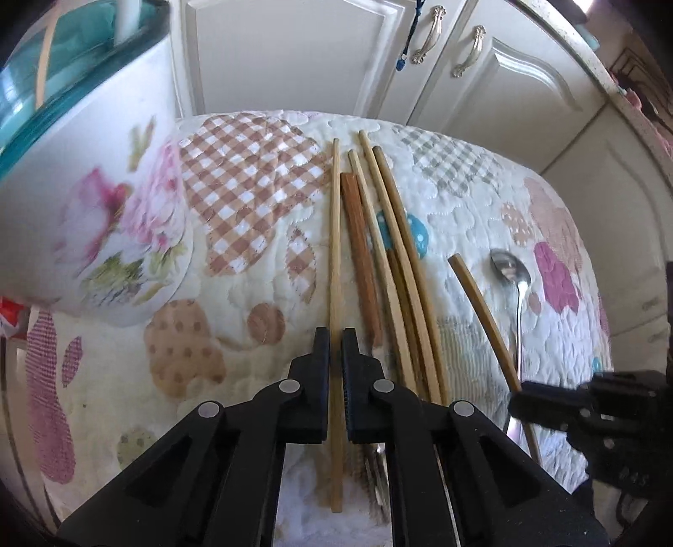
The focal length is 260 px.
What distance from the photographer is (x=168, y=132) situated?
66mm

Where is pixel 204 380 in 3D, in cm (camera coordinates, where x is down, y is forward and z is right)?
(5.1, 10.8, -6.3)

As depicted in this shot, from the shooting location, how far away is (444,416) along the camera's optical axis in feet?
0.223

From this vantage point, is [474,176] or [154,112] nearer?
[154,112]

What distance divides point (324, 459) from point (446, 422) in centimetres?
7.0

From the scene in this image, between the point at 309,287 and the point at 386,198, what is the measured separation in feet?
0.264

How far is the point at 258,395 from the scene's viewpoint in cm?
7.4

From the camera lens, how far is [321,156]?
0.580 feet

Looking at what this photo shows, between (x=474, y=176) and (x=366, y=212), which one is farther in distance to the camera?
(x=474, y=176)

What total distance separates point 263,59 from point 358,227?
1.009ft

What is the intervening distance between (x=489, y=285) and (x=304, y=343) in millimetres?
136

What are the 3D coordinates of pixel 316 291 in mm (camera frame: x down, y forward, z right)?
(9, 138, -9)

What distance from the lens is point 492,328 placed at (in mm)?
124

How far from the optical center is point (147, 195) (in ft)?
0.214

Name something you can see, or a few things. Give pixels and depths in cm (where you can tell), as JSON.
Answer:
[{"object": "quilted cloth", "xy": [236, 202], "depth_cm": 15.0}, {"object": "cupboards", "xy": [295, 51]}]

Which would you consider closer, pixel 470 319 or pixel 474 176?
pixel 470 319

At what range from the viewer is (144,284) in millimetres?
88

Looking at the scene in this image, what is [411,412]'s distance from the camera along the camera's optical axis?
67 millimetres
